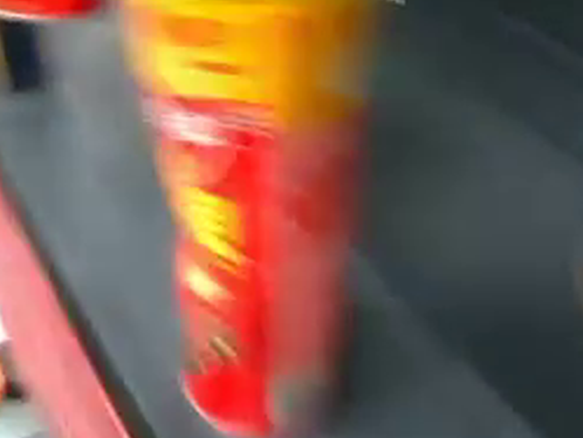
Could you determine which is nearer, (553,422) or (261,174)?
(261,174)

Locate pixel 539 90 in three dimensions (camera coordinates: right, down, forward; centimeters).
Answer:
(13.7, -7.1, 44.7)

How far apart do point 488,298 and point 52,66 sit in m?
0.319

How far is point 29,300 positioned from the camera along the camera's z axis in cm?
38.3

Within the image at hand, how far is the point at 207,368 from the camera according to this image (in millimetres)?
272

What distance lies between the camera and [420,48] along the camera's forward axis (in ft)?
1.662

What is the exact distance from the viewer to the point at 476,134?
1.540 ft

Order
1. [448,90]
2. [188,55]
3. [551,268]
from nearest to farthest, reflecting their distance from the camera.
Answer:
[188,55] → [551,268] → [448,90]

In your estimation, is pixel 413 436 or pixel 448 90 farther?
pixel 448 90

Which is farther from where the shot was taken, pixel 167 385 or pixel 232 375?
pixel 167 385

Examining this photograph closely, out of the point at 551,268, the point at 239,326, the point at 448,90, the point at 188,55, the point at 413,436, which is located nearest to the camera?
the point at 188,55

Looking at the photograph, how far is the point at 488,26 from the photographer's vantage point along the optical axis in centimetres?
46.9

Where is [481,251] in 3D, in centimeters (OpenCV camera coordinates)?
(9.6, 1.8, 40.5)

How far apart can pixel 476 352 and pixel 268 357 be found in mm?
136

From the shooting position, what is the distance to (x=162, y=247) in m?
0.395

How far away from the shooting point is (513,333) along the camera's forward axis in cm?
36.9

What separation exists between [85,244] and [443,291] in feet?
0.601

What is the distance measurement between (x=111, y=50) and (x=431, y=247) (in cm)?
26.4

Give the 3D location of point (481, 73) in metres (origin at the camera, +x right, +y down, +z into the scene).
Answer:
(0.111, -0.085, 0.475)

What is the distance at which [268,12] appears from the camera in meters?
0.169

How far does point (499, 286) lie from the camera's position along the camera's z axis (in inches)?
15.30

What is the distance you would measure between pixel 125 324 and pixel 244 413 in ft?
0.312

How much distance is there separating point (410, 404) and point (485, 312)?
0.067 metres
